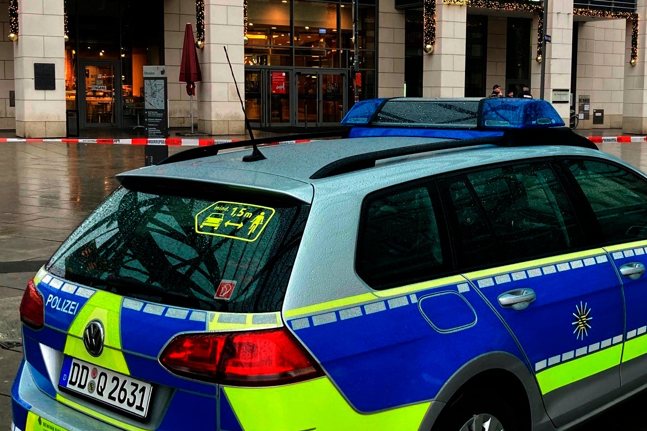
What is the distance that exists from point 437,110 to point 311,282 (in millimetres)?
2844

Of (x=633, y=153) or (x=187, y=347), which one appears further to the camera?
(x=633, y=153)

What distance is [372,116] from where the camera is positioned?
18.6ft

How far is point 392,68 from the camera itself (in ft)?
125

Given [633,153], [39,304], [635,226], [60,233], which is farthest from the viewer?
[633,153]

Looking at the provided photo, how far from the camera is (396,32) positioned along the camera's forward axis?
3787 cm

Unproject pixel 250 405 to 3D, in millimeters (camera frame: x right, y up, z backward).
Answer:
(-226, -591, -2847)

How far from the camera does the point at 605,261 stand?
408 centimetres

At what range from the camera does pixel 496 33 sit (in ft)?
134

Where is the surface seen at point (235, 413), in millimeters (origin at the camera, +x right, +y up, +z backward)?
(-273, -619, -2864)

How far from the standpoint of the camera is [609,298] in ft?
13.2

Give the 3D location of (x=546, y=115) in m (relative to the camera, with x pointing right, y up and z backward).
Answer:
(1.31, 0.58, -5.22)

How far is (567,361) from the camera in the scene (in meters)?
3.81

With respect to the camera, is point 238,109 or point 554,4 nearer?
point 238,109

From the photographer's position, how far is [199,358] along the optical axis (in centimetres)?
293

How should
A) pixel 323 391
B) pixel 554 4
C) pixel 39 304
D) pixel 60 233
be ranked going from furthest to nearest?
pixel 554 4 > pixel 60 233 > pixel 39 304 > pixel 323 391

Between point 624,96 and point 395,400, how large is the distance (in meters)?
42.2

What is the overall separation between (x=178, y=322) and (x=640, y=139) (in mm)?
15839

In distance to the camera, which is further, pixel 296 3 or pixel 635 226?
pixel 296 3

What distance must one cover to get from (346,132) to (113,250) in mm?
2178

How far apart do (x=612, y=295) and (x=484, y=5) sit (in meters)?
33.7

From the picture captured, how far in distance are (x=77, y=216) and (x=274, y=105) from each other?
24.8 meters

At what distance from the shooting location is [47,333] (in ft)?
11.6
